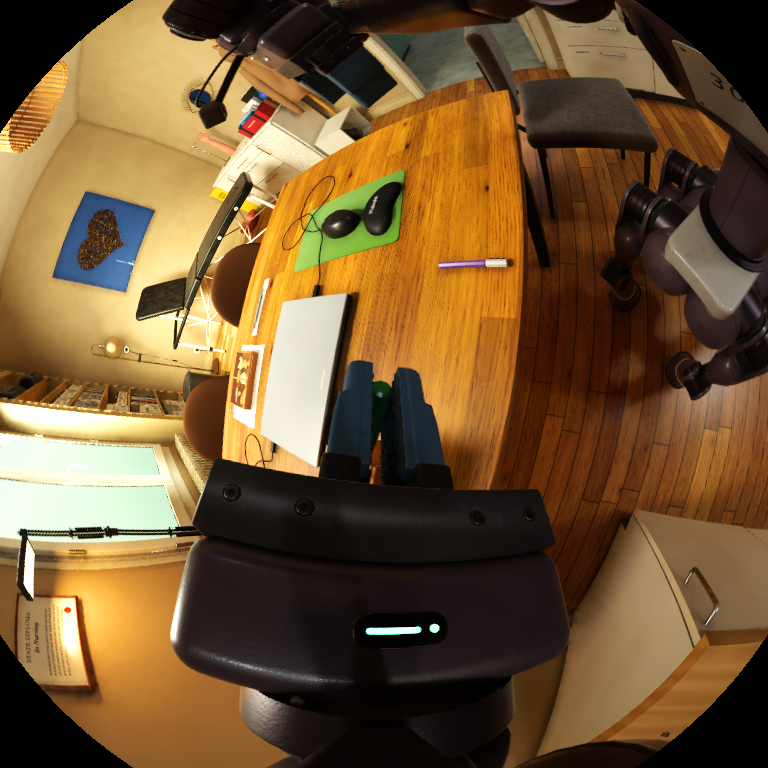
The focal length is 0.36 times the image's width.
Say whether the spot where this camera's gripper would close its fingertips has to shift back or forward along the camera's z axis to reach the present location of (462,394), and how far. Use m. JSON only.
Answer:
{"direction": "forward", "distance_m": 0.202}

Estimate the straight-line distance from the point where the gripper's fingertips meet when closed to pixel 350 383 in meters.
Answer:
0.03

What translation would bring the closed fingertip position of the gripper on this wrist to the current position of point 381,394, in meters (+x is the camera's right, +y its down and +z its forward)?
(0.002, -0.001, -0.014)

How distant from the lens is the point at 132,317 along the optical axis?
215.7cm

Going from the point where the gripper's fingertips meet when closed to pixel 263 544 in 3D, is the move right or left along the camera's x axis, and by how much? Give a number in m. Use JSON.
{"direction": "left", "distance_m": 0.022}

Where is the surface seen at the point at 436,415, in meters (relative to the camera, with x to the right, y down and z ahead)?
(0.068, 0.041, 0.352)

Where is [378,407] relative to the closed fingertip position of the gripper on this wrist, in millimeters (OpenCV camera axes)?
(1, 5, -10)

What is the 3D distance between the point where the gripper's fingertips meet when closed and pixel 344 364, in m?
0.34

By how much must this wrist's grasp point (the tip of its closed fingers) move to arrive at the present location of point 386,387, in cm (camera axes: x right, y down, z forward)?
(0.4, -0.4, -1.0)

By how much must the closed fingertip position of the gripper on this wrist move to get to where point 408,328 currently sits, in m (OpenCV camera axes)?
(0.039, -0.085, 0.261)

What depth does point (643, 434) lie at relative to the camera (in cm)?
65.4

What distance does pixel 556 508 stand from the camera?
0.82m

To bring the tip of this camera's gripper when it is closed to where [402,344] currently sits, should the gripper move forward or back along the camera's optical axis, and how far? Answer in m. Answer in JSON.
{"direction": "forward", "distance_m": 0.264}

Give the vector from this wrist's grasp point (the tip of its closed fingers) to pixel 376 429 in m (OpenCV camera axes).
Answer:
(0.000, 0.016, 0.001)

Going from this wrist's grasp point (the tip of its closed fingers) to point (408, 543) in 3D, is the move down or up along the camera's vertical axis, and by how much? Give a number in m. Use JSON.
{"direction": "down", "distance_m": 0.030}

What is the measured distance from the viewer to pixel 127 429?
1.41 m

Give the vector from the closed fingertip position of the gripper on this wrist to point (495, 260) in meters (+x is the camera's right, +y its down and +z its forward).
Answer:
(0.145, -0.162, 0.176)

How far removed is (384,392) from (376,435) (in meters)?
0.03
